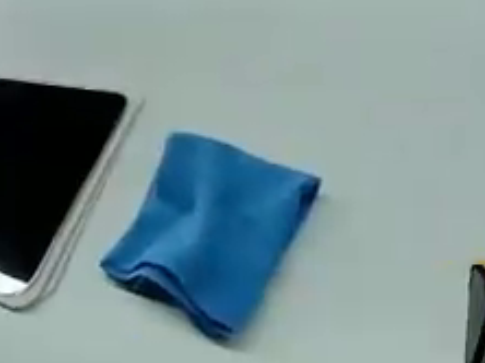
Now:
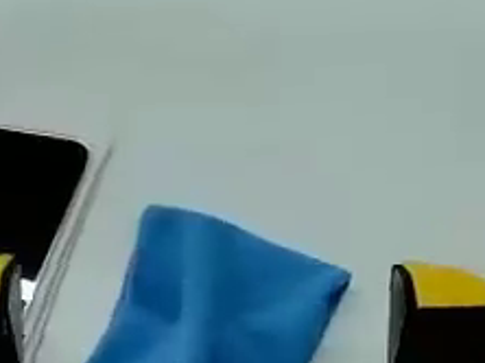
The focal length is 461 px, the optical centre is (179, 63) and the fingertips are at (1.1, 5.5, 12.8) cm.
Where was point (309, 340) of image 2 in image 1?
[285, 224]
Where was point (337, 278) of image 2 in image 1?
[308, 182]
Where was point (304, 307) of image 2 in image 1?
[282, 201]
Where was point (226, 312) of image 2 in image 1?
[227, 205]
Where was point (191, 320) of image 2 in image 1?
[201, 210]
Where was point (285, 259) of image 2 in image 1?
[272, 170]
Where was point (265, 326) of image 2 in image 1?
[254, 214]
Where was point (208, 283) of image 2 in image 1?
[214, 185]
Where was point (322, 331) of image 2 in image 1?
[297, 221]
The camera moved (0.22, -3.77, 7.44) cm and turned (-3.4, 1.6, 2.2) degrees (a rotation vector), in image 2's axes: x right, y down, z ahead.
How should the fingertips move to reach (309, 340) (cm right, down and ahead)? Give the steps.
Match in image 1: (285, 224)
Lens distortion: too large to triangulate
Estimated depth: about 14.1 cm
Right of the camera: about 4.7 cm
Down from the camera: about 10.0 cm
From the fingertips = (right, down, depth) - fingertips = (4.7, 10.0, 14.1) - (1.1, 5.5, 12.8) = (3.6, 4.5, 1.3) cm
If I closed now, would that point be between the fingertips? no
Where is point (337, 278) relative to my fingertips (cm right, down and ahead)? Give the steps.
Match in image 1: (308, 182)
Lens distortion: too large to triangulate
Estimated depth: about 15.3 cm
Right of the camera: about 5.9 cm
Down from the camera: about 8.1 cm
From the fingertips = (right, down, depth) - fingertips = (5.9, 8.1, 15.3) - (1.1, 5.5, 12.8) = (4.8, 2.6, 2.5) cm
If I closed now, would that point be between the fingertips? no
